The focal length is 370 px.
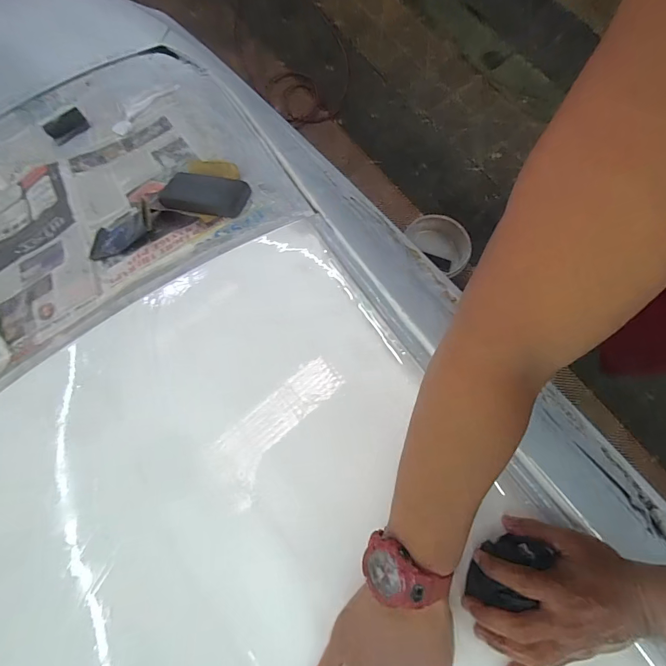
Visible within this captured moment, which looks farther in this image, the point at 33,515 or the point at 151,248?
the point at 151,248

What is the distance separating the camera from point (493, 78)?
2132mm

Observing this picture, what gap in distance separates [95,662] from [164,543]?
11.8 centimetres

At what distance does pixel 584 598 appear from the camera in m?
0.341

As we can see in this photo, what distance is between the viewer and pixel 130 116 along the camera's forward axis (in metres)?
0.844

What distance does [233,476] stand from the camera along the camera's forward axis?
1.455ft

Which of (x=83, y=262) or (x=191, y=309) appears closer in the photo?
(x=191, y=309)

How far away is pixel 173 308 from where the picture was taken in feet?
1.626

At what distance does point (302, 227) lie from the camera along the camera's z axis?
542 millimetres

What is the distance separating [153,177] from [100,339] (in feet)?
1.092

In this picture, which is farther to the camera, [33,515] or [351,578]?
[33,515]

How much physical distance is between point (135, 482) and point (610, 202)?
0.496 meters

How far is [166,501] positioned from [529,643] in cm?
38.8

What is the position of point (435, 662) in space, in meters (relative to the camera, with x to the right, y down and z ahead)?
(0.090, 0.289, 0.328)

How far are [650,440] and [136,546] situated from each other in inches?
85.37

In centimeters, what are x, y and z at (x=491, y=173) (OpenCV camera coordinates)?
(85.8, -86.3, 201.5)

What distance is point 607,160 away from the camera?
0.170 meters

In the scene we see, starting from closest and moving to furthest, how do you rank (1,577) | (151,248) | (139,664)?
1. (139,664)
2. (1,577)
3. (151,248)

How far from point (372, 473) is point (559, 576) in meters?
0.199

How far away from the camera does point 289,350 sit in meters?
0.478

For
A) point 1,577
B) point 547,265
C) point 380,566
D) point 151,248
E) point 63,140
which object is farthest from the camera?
point 63,140

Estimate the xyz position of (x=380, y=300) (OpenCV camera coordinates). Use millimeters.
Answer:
(61, -42, 481)

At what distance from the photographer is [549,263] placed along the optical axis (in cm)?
18.9
